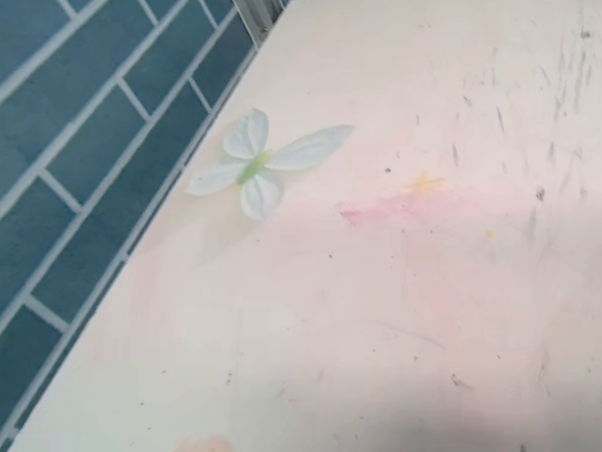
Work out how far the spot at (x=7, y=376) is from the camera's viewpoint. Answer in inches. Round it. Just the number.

15

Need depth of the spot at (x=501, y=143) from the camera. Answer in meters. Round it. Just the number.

0.27

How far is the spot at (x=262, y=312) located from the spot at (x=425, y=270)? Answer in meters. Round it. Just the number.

0.09

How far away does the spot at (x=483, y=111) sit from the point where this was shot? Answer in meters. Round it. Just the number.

0.29

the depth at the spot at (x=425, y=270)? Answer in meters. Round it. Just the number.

0.24

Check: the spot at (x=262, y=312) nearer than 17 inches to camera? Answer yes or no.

Yes.

